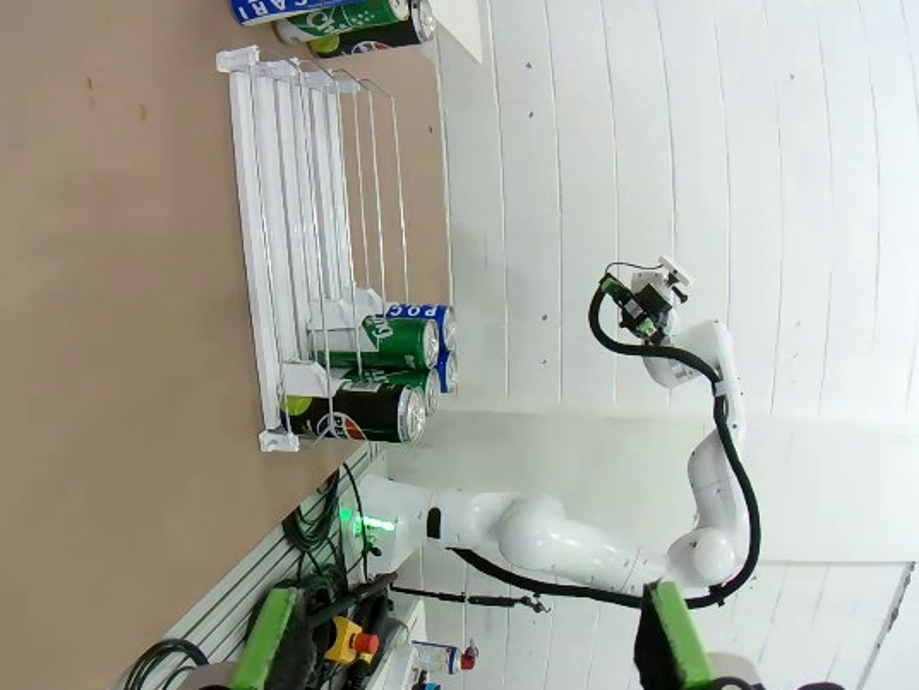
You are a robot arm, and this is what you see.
<question>From the camera's own point of view, is the white rack at (299, 108) toward its left or right?</question>
<answer>Left.</answer>
<question>Does moving the white rack at (299, 108) to the image centre require decreasing its x-coordinate?</question>
<answer>No.</answer>
